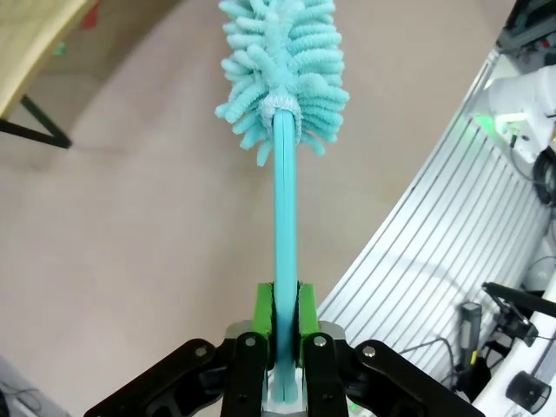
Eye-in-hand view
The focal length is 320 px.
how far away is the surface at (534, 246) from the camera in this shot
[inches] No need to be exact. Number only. 26
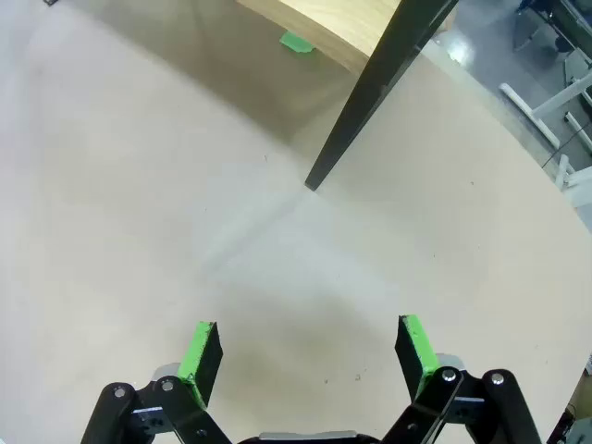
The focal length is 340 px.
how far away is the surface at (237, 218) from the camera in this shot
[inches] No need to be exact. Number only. 10
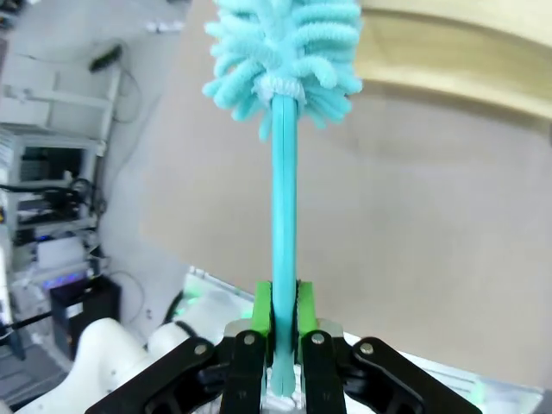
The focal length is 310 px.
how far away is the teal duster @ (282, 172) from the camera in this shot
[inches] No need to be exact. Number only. 5
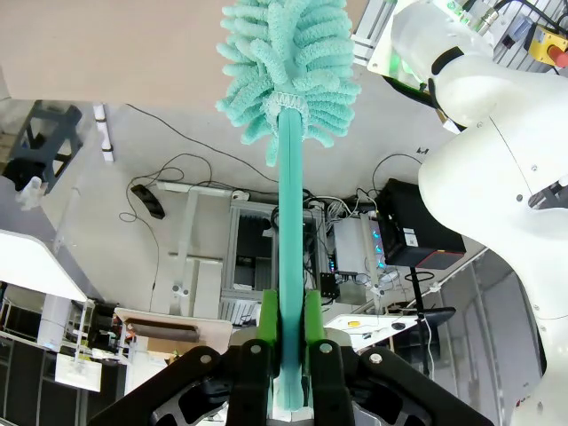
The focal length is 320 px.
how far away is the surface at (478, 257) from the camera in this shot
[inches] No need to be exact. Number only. 120
